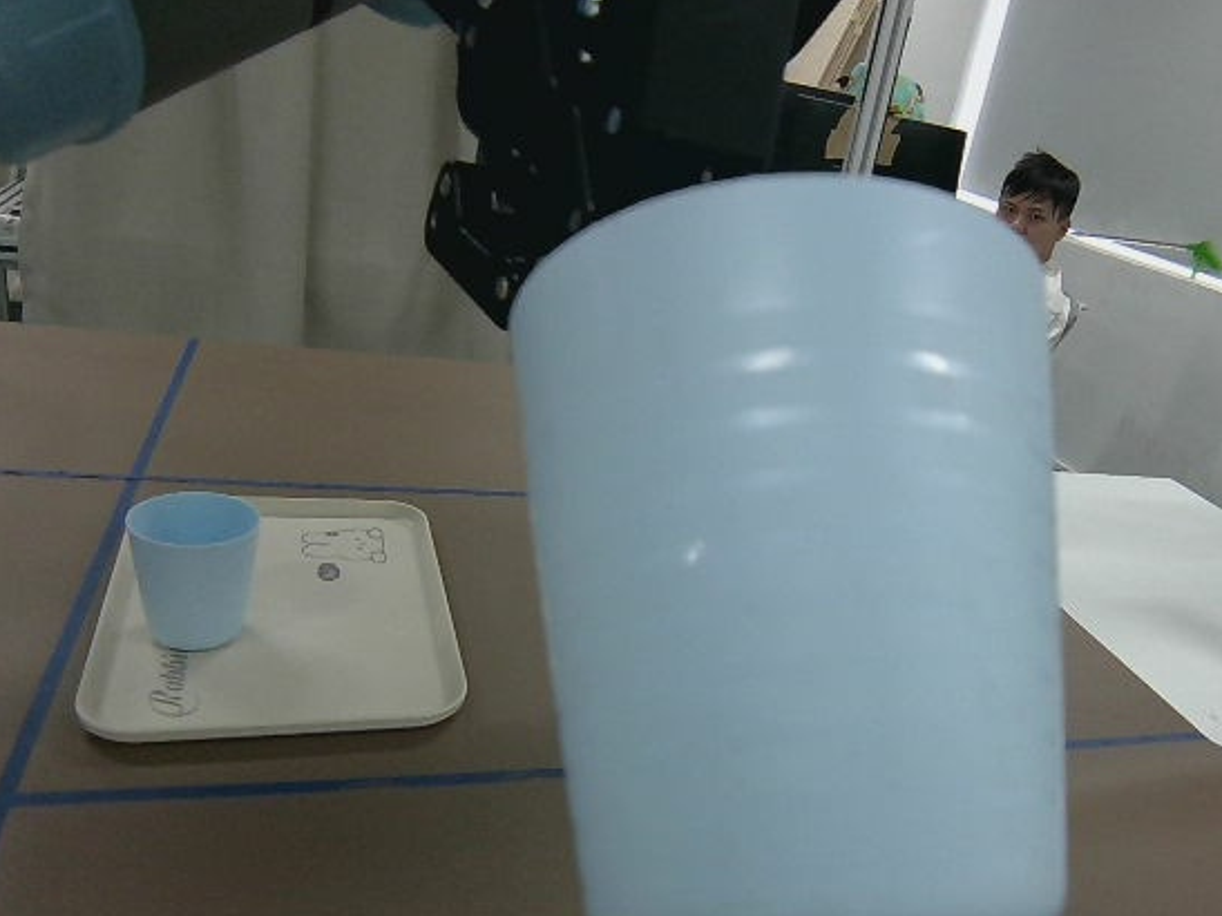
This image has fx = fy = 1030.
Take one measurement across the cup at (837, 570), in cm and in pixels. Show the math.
Real size: about 6.9 cm
Endpoints: (542, 589), (1055, 556)
Apparent size = sqrt((1055 - 542)^2 + (589 - 556)^2) = 514 px
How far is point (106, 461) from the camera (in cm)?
89.1
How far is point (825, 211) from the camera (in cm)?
12.6
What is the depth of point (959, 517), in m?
0.12
